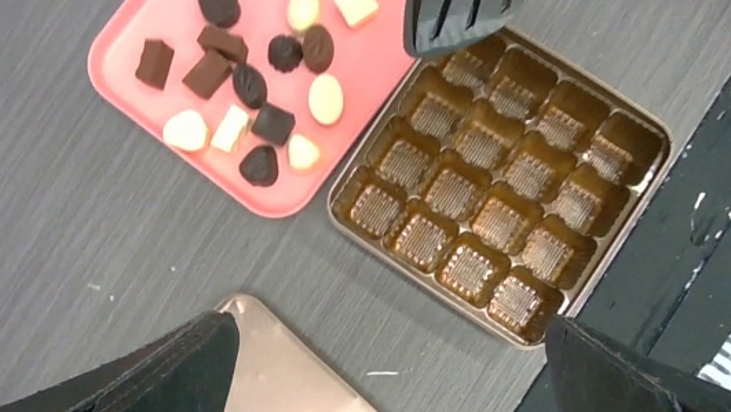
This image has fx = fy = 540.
The pink tray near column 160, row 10 sits 410 mm from the gripper's fingertips.
